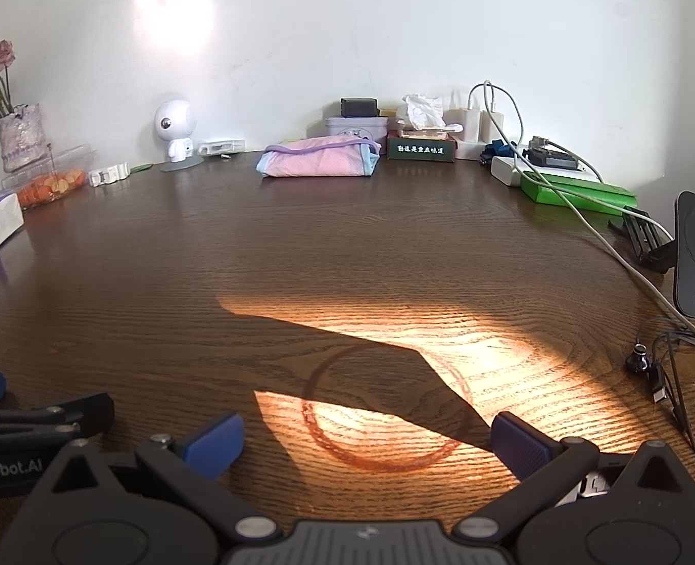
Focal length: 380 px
<question>Is it the case that pixel x=45, y=303 is closer to the camera than the green box at x=548, y=194? (Y/N)</question>
<answer>Y</answer>
<question>How long would a straight line from the green box at x=548, y=194 to pixel x=303, y=359 be? In millimeters, please.</question>
<answer>351 mm</answer>
<question>does the camera sit more than 29 mm from pixel x=79, y=457
(Y/N)</question>
<answer>Y</answer>
